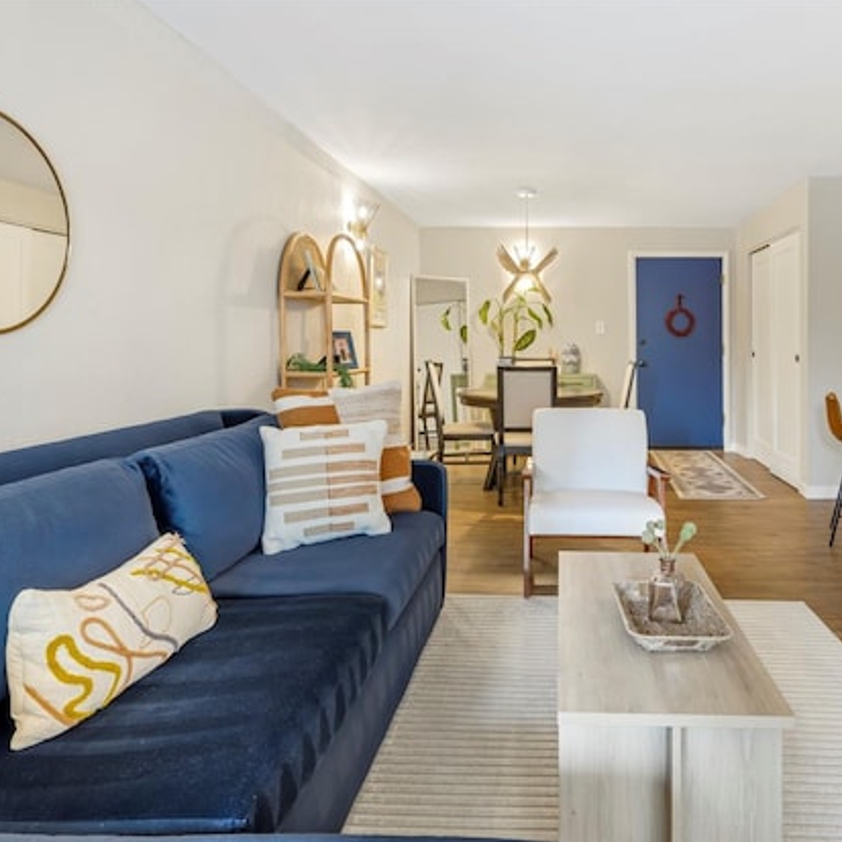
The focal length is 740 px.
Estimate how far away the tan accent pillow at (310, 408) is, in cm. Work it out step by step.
Opposite edges: (274, 408), (334, 405)
Actual span ≈ 21.6 cm
Apparent span = √((334 − 274)² + (408 − 405)²) = 60 px
Distance from the camera = focal length × actual span ÷ apparent span = 740 × 21.6 ÷ 60 = 266.4 cm
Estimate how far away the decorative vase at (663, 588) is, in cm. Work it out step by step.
Opposite edges: (665, 554), (665, 623)
Actual span ≈ 16.9 cm
Apparent span = 623 − 554 = 69 px
Distance from the camera = focal length × actual span ÷ apparent span = 740 × 16.9 ÷ 69 = 181.2 cm
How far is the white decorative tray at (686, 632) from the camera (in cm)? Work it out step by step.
Opposite edges: (622, 622), (724, 619)
Actual span ≈ 24.5 cm
Apparent span = √((724 − 622)² + (622 − 619)²) = 102 px
Distance from the camera = focal length × actual span ÷ apparent span = 740 × 24.5 ÷ 102 = 177.7 cm
